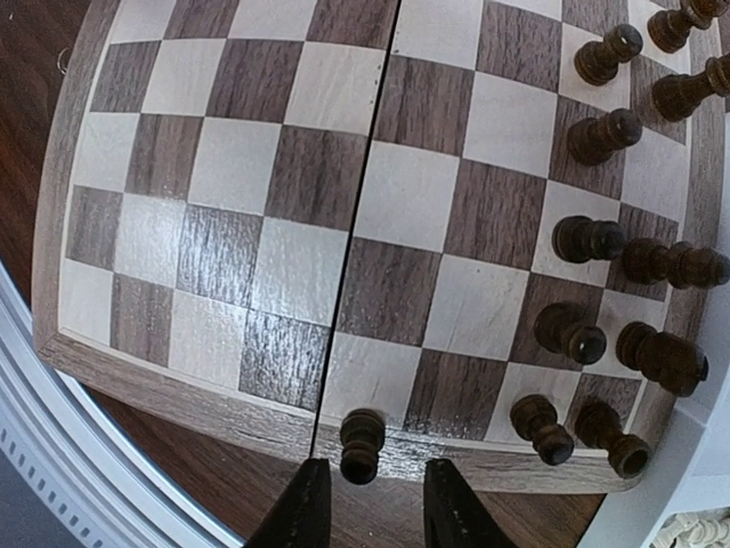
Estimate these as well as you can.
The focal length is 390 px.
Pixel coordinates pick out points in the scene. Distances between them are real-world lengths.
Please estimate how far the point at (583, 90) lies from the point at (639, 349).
Roughly 9 cm.
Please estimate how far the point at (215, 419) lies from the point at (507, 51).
Roughly 17 cm.
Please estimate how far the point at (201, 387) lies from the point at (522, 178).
Roughly 13 cm.
